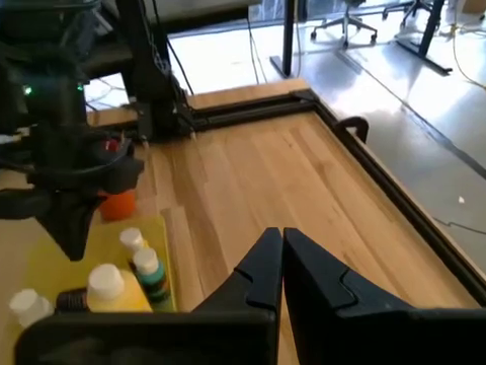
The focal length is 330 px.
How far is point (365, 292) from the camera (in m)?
0.06
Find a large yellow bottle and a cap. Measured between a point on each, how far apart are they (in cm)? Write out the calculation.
Large yellow bottle: pixel (113, 294), depth ≈ 30.7 cm
Cap: pixel (30, 305), depth ≈ 35.4 cm
Offset in the image plane ≈ 11.6 cm
Depth offset = 35.4 - 30.7 = 4.7 cm
Total distance = sqrt(offset in the image plane^2 + depth offset^2) = sqrt(11.6^2 + 4.7^2) = 12.5 cm
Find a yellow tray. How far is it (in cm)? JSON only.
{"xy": [56, 275], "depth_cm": 48.8}
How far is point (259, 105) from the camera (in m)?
0.84
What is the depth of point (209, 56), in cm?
320.0
